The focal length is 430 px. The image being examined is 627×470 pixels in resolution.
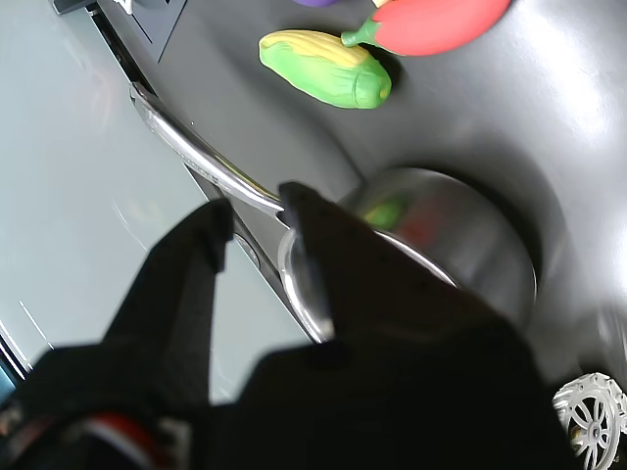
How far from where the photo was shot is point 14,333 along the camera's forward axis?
0.426m

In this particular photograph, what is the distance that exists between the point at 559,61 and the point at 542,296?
197 millimetres

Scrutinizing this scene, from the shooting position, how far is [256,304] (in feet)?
1.943

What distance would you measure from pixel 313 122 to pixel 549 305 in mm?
266

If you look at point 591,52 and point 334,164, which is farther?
point 334,164

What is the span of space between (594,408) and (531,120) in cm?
26.2

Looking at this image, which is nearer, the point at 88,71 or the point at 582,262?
the point at 582,262

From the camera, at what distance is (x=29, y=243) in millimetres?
457

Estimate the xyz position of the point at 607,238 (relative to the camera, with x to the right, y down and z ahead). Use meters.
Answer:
(0.215, 0.000, 0.231)

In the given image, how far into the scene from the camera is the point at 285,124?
40.3cm

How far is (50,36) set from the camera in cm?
47.9

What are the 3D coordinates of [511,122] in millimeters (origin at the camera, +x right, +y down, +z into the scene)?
(138, -76, 243)

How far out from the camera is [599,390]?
10.95 inches

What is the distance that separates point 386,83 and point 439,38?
66 mm

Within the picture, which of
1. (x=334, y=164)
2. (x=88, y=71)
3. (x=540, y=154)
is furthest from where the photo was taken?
(x=88, y=71)

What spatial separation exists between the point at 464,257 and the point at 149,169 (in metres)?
0.447

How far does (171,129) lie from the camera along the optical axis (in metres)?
0.336

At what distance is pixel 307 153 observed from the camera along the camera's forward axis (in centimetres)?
40.9

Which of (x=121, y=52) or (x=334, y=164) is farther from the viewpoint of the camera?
(x=121, y=52)

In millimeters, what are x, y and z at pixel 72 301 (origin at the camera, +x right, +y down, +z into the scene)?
(-300, 83, 478)

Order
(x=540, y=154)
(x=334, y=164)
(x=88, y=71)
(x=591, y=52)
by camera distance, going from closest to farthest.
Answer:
(x=591, y=52) < (x=540, y=154) < (x=334, y=164) < (x=88, y=71)

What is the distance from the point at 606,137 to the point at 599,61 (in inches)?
1.97

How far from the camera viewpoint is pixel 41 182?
472 mm
